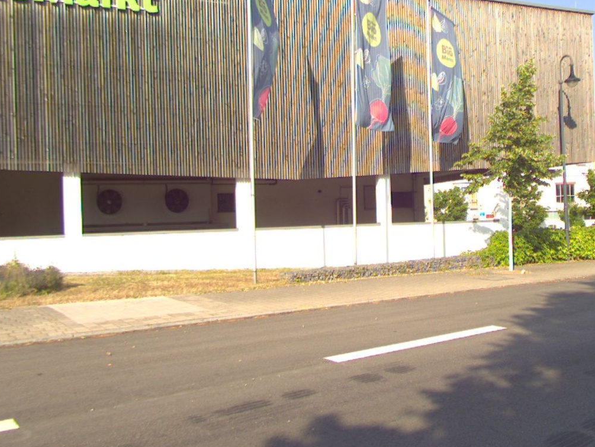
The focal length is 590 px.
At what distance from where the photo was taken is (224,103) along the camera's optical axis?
17.2 metres

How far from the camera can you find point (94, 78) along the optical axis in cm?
1618

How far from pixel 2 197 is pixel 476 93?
16.7 meters

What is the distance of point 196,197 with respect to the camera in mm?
22411

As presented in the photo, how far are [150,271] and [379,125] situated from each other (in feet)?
23.8

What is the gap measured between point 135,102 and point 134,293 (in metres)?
6.67

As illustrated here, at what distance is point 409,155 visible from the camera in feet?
61.5

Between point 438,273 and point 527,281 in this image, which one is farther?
point 438,273

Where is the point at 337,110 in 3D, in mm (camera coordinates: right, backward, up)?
(1262, -18072, 3353)

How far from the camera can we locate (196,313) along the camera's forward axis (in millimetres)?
9090

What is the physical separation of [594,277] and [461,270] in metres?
3.43

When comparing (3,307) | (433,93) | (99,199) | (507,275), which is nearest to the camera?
(3,307)

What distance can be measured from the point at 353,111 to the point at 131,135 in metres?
6.07

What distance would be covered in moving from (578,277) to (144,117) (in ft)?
39.9

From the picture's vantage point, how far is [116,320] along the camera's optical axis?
8682mm

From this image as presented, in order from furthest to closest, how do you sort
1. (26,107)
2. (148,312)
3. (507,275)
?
(26,107) > (507,275) > (148,312)

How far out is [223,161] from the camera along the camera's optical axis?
56.1 ft

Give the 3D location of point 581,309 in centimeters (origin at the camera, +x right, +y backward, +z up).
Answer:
(455, -905, -134)

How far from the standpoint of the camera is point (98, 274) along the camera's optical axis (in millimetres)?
15733

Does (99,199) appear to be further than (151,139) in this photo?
Yes

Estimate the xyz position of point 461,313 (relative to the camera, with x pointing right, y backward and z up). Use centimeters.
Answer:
(257, -901, -135)

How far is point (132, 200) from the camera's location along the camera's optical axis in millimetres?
21833

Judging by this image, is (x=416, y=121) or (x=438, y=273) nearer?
(x=438, y=273)
